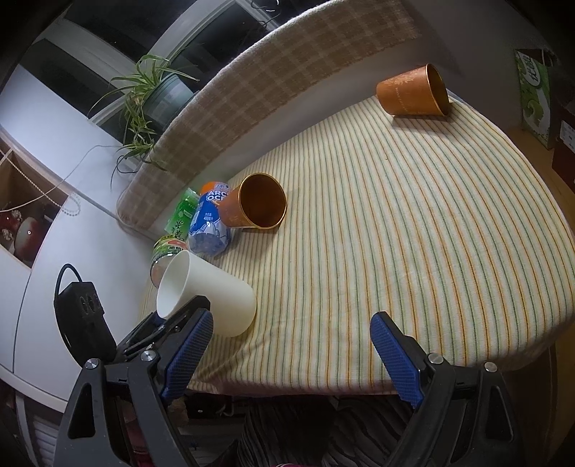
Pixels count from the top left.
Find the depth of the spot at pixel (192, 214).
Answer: Roughly 0.466 meters.
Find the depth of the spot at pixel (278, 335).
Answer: Roughly 0.212 meters.
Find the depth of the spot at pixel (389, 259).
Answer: Roughly 0.177 meters.
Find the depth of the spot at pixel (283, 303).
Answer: Roughly 0.228 meters.
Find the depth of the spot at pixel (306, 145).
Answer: Roughly 0.353 meters.
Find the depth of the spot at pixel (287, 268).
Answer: Roughly 0.248 meters.
